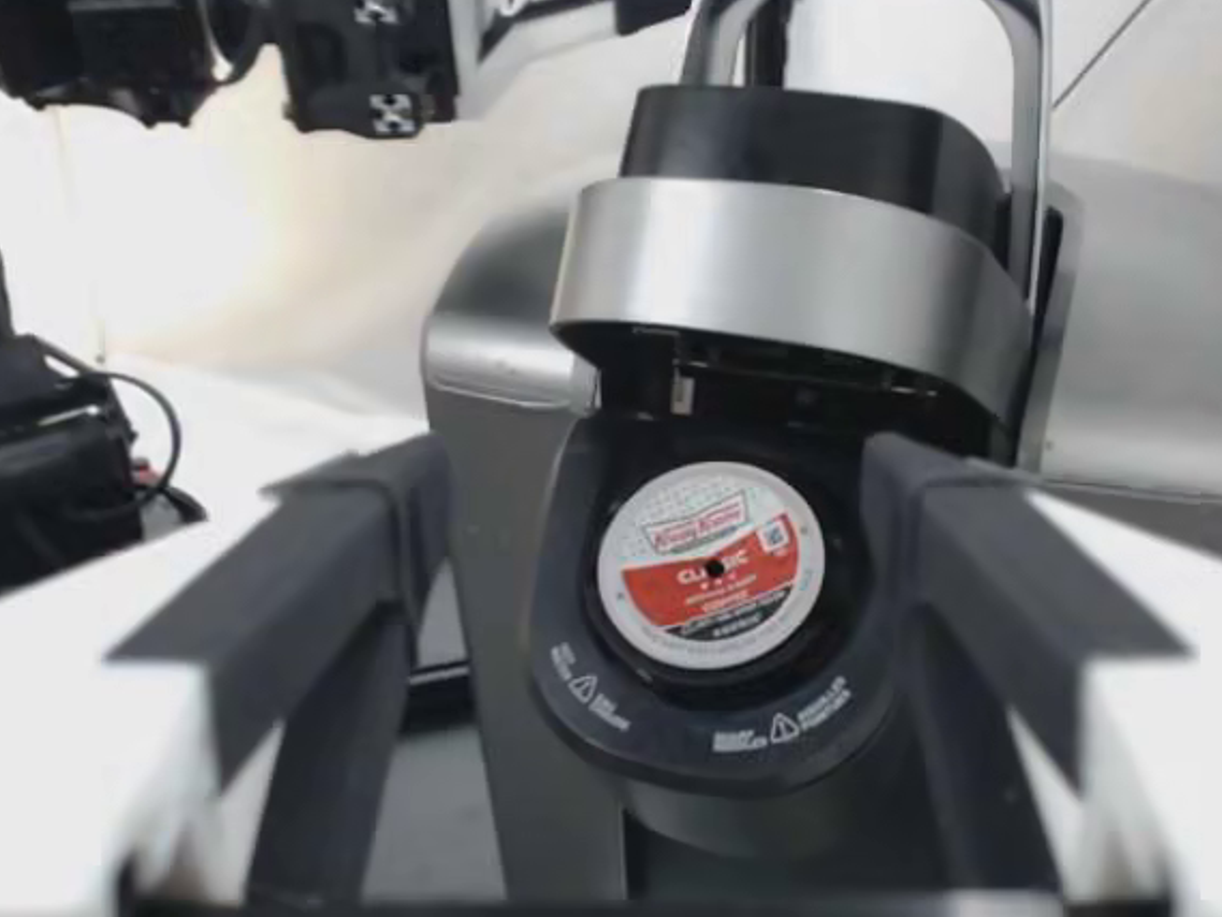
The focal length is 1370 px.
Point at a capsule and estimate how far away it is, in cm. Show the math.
Position in the image: (709, 548)
Endpoints: (598, 566), (823, 566)
Size in pixels = 823 - 598 = 225 px
Real size ≈ 5.1 cm
Distance = focal length * real size / size in pixels = 1370 * 5.1 / 225 = 31.1 cm
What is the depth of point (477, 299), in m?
0.402
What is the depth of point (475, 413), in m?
0.395
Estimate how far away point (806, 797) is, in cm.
30.0
